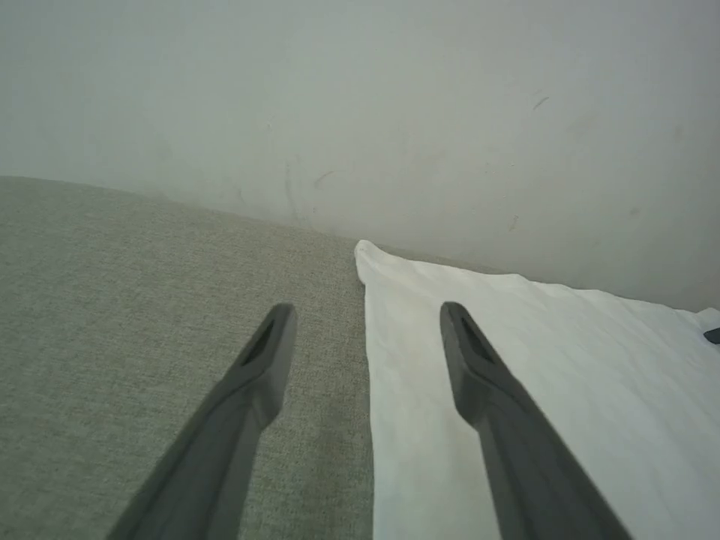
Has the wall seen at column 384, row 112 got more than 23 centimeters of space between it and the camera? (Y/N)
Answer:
Y.
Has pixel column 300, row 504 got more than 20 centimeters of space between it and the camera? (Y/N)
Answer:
N.
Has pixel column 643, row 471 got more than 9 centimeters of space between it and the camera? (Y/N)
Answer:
Y.
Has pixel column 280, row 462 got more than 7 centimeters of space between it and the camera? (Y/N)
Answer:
Y.
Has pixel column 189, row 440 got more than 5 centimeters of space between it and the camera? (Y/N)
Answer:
Y.
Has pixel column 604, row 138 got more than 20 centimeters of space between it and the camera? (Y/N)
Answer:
Y.
